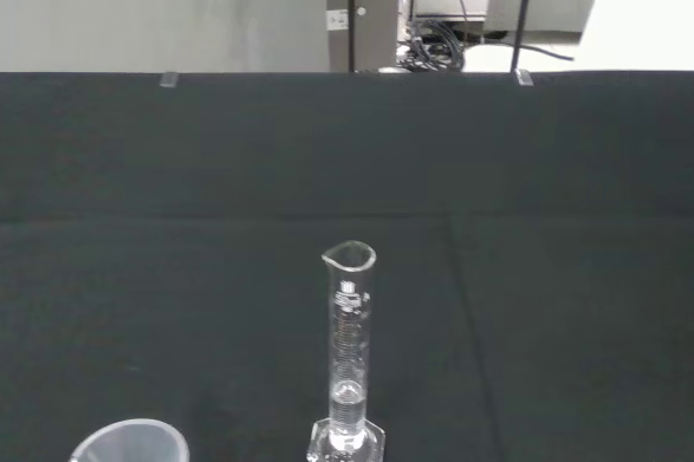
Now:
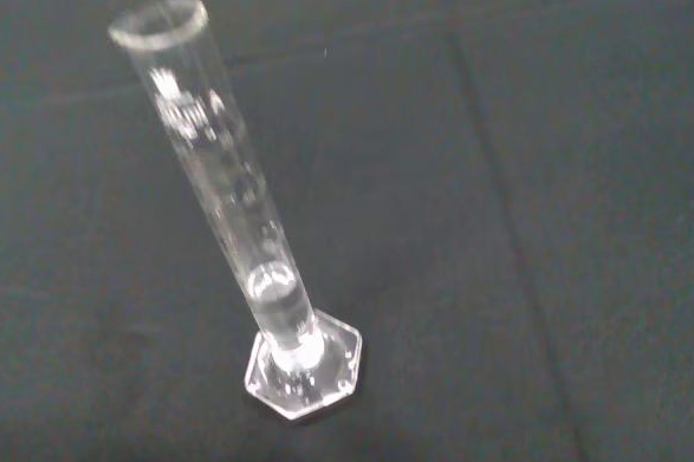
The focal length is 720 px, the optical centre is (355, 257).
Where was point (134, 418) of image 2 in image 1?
out of view
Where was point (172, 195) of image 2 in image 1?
[245, 313]
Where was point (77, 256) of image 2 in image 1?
[177, 349]
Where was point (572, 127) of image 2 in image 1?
[523, 309]
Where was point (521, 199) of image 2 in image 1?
[489, 354]
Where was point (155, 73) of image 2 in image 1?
[342, 281]
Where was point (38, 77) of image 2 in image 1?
[131, 201]
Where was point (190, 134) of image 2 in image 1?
[348, 310]
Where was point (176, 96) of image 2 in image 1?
[350, 293]
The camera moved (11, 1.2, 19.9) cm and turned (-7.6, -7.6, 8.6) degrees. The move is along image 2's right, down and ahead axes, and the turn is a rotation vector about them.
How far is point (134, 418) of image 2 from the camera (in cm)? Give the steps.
Same point in image 1: out of view, so can't triangulate
Depth ≈ 36.3 cm
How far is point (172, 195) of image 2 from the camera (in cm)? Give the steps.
Same point in image 1: (245, 313)
Lens distortion: small
With the camera's turn undone = (245, 313) rotated by (7.6, 7.6, -8.6) degrees = (344, 226)
Shift in x = 344 − 172 = 172 px
Pixels from centre = 344 − 355 = -11 px
Depth = (focal length × move right − pixels from centre × move ahead) ÷ shift = (720 × 11 − (-11) × 19.9) ÷ 172 = (7920 − (-218.9)) ÷ 172 = 8138.9 ÷ 172 = 47.3 cm
